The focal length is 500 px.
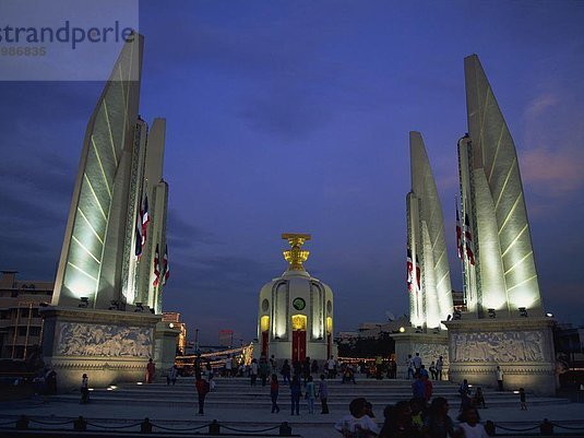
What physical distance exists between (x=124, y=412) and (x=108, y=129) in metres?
12.3

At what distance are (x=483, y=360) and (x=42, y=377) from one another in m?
16.6

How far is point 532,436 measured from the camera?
34.1 feet

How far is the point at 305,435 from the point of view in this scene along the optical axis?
35.6ft

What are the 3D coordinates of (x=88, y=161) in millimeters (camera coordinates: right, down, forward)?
(-8216, -2342, 20563)

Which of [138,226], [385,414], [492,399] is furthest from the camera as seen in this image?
[138,226]

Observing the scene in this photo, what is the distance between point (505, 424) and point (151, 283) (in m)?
19.7

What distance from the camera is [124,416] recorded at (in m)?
12.9

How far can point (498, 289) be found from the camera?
21.0 m

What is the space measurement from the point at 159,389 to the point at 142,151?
10662mm

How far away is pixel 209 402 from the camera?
16193 millimetres

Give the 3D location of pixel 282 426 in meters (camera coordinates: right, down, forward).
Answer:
(-0.21, 4.40, 10.70)

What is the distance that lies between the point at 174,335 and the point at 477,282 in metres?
16.3

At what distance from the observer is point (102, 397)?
16681 mm

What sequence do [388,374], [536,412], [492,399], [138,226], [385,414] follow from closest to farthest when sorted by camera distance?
[385,414] < [536,412] < [492,399] < [138,226] < [388,374]

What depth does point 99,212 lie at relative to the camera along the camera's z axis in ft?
68.4

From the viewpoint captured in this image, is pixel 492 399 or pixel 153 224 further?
pixel 153 224

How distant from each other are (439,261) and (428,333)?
4447 millimetres

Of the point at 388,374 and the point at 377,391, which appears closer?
the point at 377,391

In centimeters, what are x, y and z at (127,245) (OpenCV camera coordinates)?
(-704, 112, 2167)

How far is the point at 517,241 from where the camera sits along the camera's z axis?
21123 mm

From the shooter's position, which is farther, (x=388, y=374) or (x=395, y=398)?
(x=388, y=374)

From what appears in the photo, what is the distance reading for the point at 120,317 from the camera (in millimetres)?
19878
